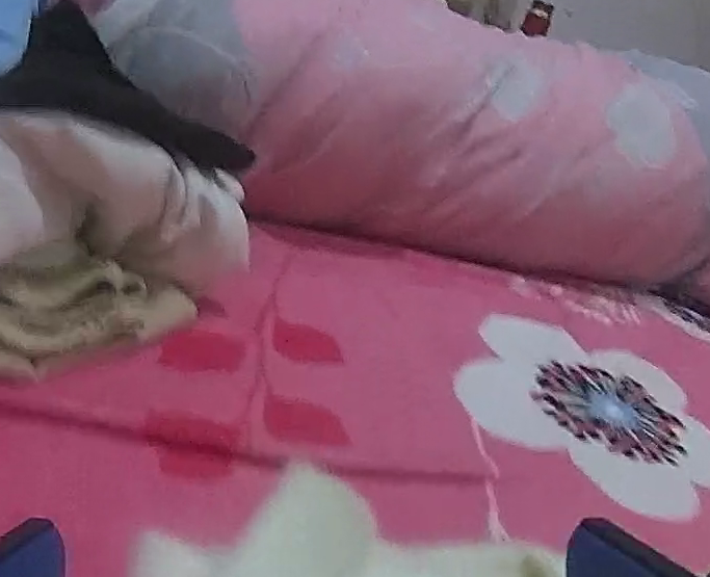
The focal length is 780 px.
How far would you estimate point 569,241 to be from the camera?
708mm

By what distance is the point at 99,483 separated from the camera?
0.29 metres

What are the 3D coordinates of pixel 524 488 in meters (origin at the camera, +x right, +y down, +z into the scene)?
(0.093, 0.107, 0.406)

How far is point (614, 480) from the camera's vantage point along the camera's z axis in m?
0.45

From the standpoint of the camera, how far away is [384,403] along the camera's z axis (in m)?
0.44

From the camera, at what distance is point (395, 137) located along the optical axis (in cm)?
59.4

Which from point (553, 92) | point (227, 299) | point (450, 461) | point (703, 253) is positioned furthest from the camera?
point (703, 253)

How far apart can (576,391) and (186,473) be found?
0.32m

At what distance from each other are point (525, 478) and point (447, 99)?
32.3 centimetres

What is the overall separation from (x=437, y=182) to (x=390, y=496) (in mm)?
329

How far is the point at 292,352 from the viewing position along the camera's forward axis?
0.46m

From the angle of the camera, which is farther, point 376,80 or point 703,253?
point 703,253

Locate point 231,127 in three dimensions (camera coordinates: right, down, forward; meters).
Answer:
(-0.088, -0.117, 0.547)

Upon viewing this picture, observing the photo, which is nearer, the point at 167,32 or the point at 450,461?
the point at 450,461

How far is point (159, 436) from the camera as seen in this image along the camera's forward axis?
1.093ft

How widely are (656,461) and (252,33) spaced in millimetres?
408

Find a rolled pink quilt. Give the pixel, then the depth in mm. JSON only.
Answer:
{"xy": [466, 101], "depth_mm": 621}

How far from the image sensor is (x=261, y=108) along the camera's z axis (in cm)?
55.2
